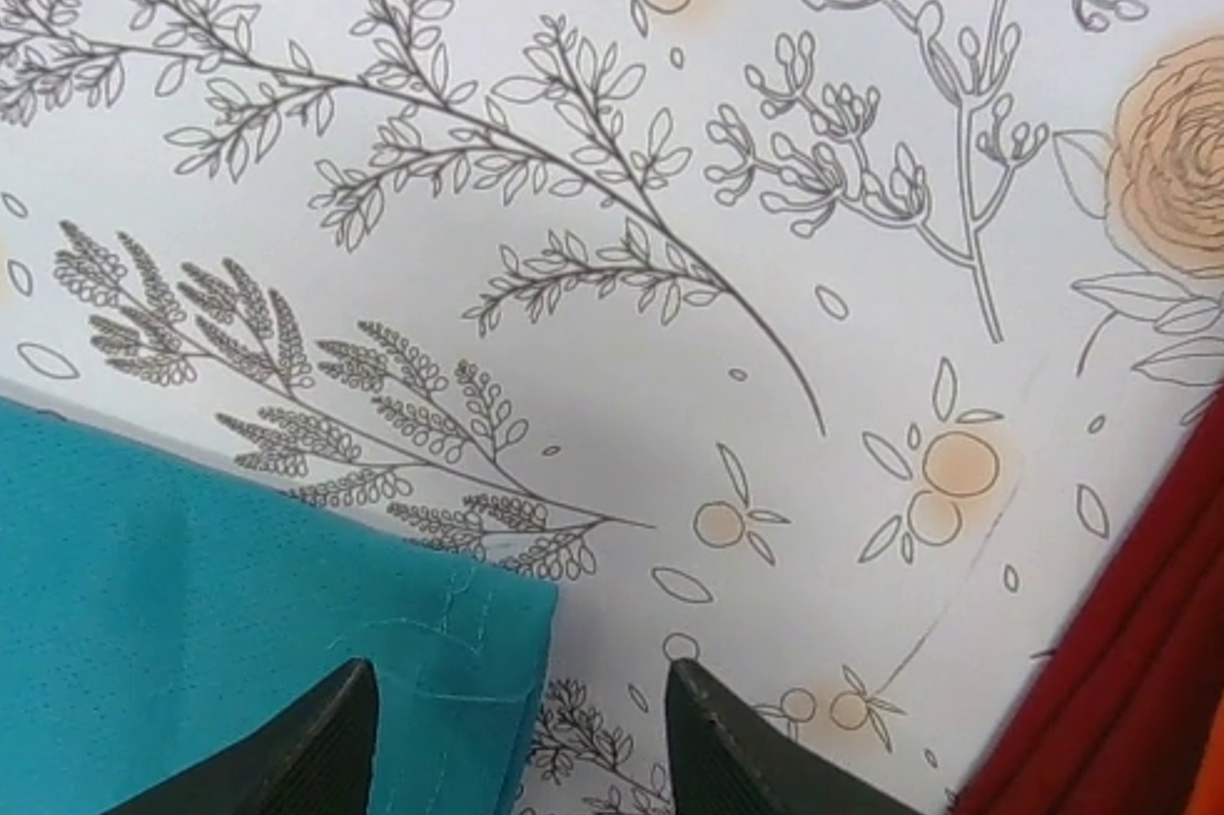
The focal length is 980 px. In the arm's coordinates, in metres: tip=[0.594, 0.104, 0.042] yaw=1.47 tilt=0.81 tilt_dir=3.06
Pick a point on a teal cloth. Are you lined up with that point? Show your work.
Teal cloth: at (8, 616)
Spot straight below the gripper: (522, 656)
Gap right in the image ≈ -0.090 m
Gap up in the image ≈ 0.007 m
Image right, in the arm's axes = (cos(yaw), sin(yaw)) = (cos(1.47), sin(1.47)) = (0.101, 0.995)
Image up, in the arm's axes = (-sin(yaw), cos(yaw)) = (-0.995, 0.101)
Move = gap right · image right + gap up · image up = -0.090 · (0.101, 0.995) + 0.007 · (-0.995, 0.101) = (-0.016, -0.089) m
Target = tip + move = (0.594, 0.104) + (-0.016, -0.089) = (0.578, 0.015) m
Distance to move = √((-0.016)² + (-0.089)²) = 0.090 m
Lined up (within 0.02 m)? 0.090 ≥ 0.02, so no
